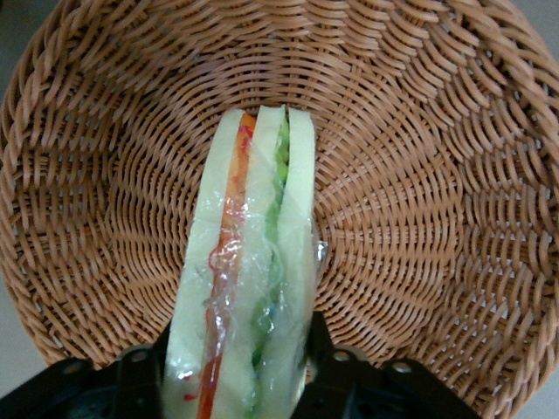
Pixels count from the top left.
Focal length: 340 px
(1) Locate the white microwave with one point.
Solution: There isn't a white microwave in this view.
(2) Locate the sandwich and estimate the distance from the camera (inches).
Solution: (249, 289), 5 inches
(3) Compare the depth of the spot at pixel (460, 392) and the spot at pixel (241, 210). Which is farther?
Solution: the spot at pixel (460, 392)
